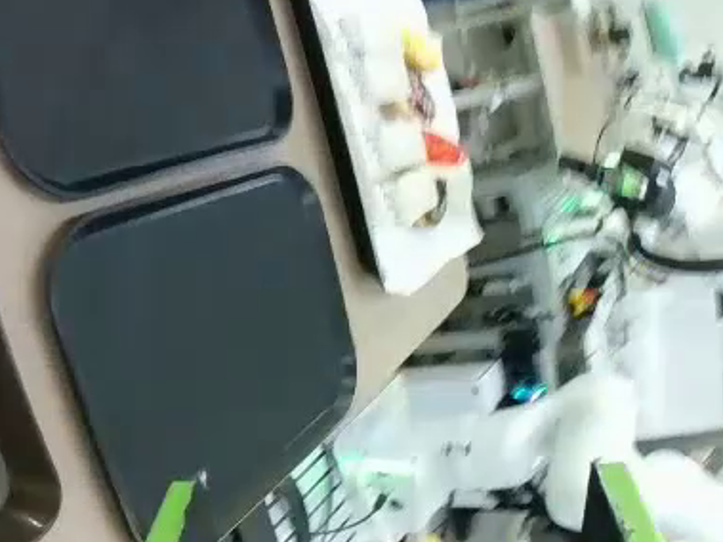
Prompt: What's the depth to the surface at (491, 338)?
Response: About 250.1 cm.

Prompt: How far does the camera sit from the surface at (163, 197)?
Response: About 51.2 cm.

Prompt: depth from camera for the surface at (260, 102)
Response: About 63.5 cm.

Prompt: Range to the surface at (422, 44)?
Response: About 87.7 cm.

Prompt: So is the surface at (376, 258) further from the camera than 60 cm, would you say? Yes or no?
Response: Yes.

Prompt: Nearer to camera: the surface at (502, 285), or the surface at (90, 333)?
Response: The surface at (90, 333).

